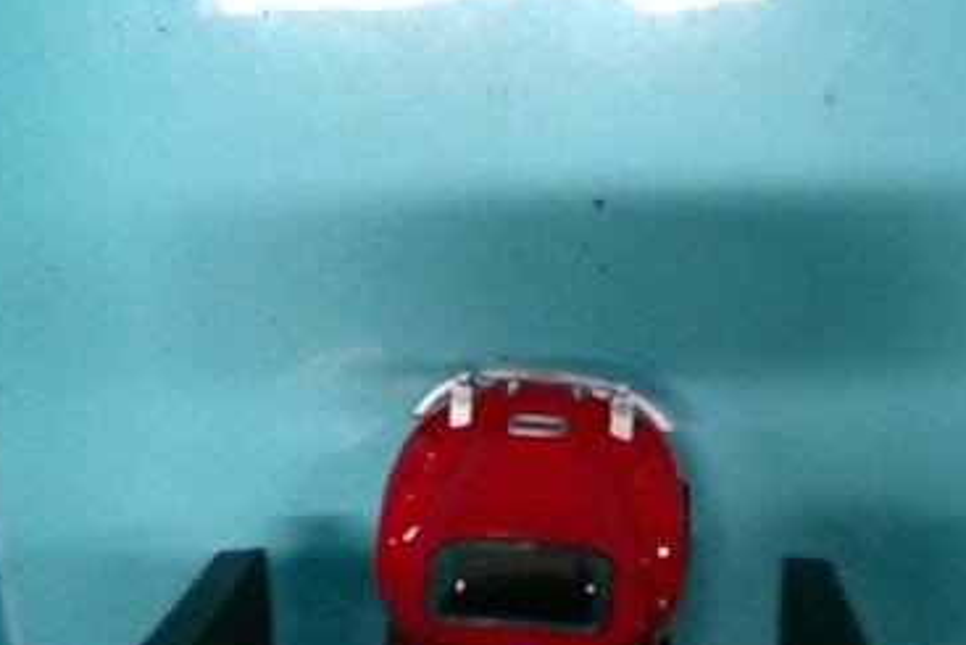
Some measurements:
On which side, left or right, of the fingers is the blue box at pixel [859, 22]?
right
From the jaws, how far left or right is the car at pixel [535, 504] in cm? Number only. Positive means right.
0.2
Please tell me the depth of the car as seen from the camera. [cm] Number only.
14.0
How far does the arm still need to advance before the fingertips are even with the blue box in cm? Number only.
0.5
From the wrist camera's point of view, how high or low is the car relative to the gripper's aim in cm? Number only. Positive means down.
-2.4
